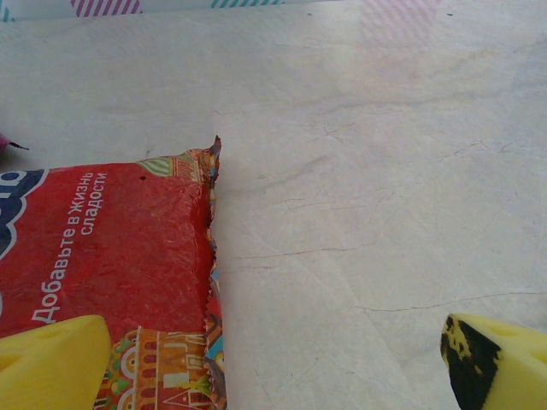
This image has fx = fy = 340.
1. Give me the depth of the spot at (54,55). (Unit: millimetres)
344 mm
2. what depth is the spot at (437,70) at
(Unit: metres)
0.27 m
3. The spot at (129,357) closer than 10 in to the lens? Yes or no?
yes
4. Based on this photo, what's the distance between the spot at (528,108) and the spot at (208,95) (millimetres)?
236 mm
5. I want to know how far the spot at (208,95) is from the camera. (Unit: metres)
0.28 m
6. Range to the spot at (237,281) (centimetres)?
17 cm
